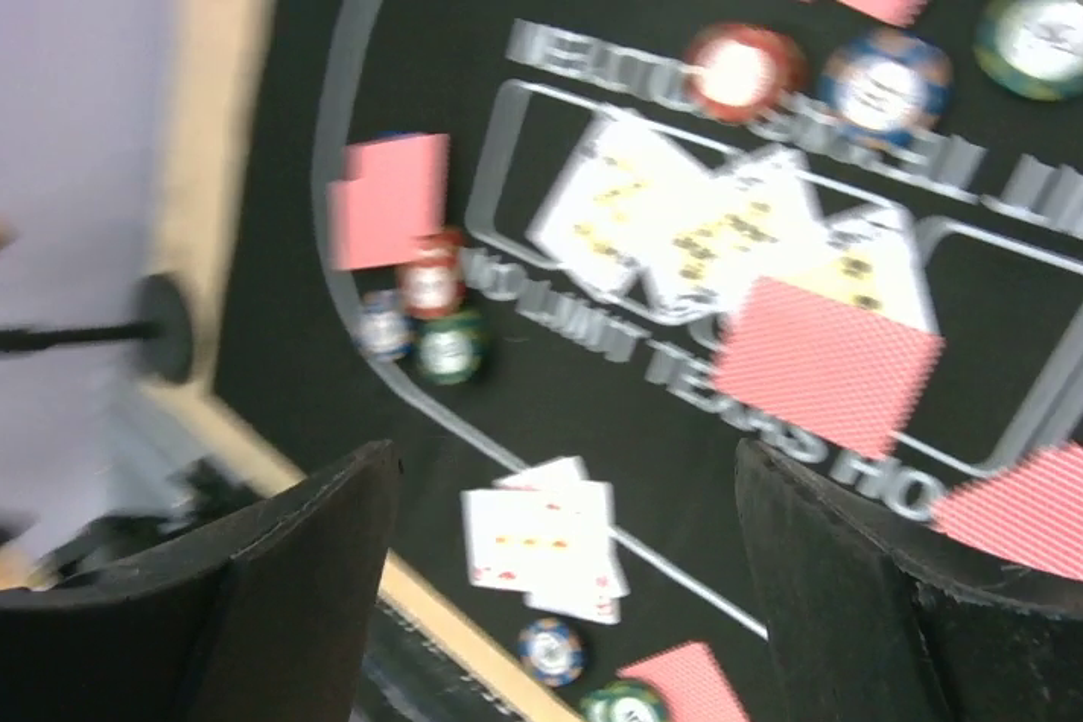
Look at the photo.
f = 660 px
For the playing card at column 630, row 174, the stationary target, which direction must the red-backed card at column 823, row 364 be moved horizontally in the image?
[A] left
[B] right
A
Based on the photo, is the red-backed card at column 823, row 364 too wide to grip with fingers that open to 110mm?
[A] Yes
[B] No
B
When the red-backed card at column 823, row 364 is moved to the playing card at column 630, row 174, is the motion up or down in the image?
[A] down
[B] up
B
